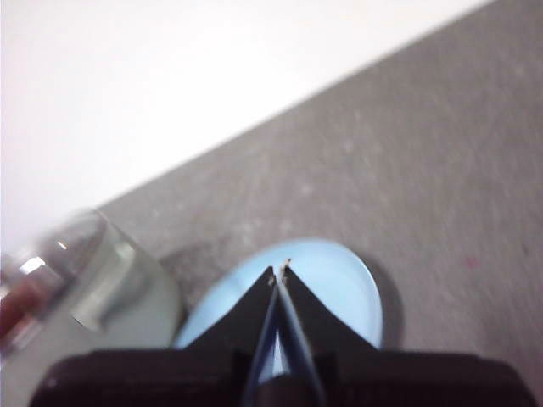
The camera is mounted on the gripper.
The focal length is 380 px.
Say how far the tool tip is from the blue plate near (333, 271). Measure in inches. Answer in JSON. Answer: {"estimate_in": 8.8}
